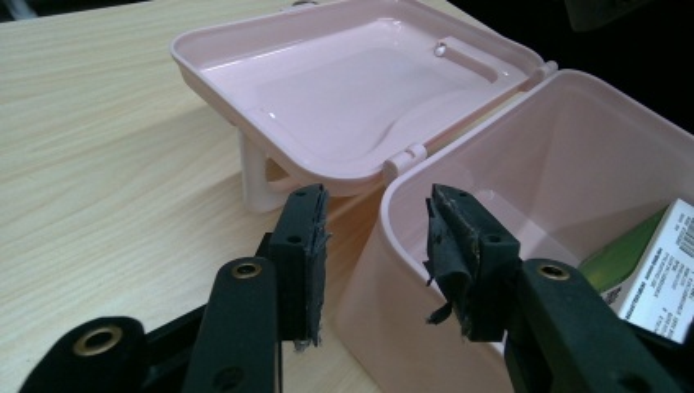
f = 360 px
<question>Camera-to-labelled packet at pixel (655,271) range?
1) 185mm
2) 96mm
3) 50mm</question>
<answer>1</answer>
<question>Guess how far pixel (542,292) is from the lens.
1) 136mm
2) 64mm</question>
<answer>2</answer>
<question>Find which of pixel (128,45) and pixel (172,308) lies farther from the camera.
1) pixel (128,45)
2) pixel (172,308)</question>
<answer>1</answer>
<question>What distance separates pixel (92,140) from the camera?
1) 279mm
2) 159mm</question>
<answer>1</answer>
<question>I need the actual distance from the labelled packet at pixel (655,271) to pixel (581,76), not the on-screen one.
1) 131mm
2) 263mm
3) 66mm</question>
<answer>1</answer>
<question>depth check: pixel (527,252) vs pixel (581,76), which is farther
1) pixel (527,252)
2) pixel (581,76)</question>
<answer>1</answer>
